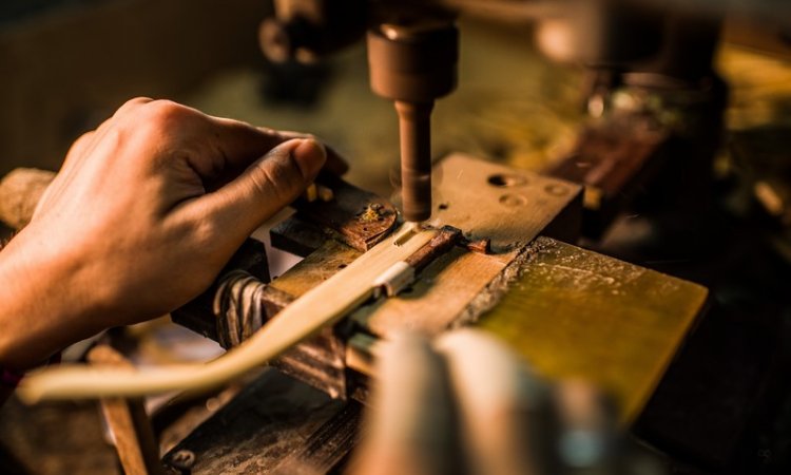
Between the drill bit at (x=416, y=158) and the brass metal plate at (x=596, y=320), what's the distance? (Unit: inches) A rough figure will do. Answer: 5 inches.
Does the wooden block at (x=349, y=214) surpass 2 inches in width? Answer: No.
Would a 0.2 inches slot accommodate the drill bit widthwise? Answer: No.
